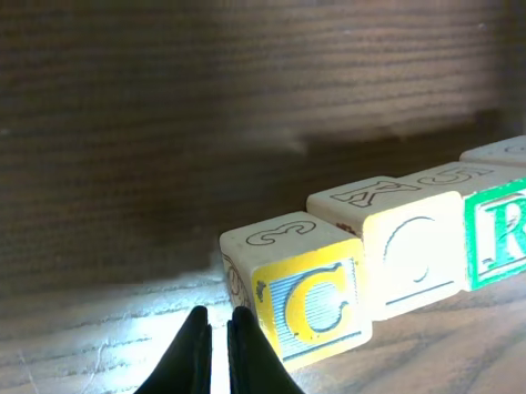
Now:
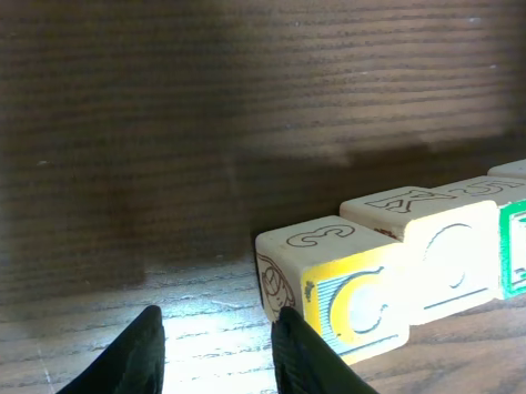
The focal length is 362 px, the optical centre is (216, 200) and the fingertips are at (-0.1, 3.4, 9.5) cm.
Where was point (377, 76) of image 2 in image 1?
[361, 35]
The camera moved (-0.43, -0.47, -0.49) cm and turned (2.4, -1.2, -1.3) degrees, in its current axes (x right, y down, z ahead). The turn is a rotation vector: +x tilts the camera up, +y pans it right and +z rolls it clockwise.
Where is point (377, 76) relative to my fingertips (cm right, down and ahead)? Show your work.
Same point in image 1: (361, 35)
Lens distortion: small
Without the rotation = (361, 35) rotated by (-2.4, 1.2, 1.3) degrees = (371, 55)
Disparity in y = 55 − 76 = -21 px
Pixels from centre = 55 − 200 = -145 px
Depth = (focal length × move down − pixels from centre × move ahead) ÷ disparity = (362 × (-0.47) − (-145) × (-0.49)) ÷ (-21) = (-170.14 − 71.05) ÷ (-21) = -241.19 ÷ (-21) = 11.5 cm
Right of the camera = (x − centre x) × depth ÷ focal length = (377 − 216) × 11.5 ÷ 362 = 5.1 cm
Down from the camera = (y − centre y) × depth ÷ focal length = (76 − 200) × 11.5 ÷ 362 = -3.9 cm
Offset = (right, down, depth) − fingertips = (5.1, -3.9, 11.5) − (-0.1, 3.4, 9.5) = (5.2, -7.3, 2.0) cm
Between the fingers? no
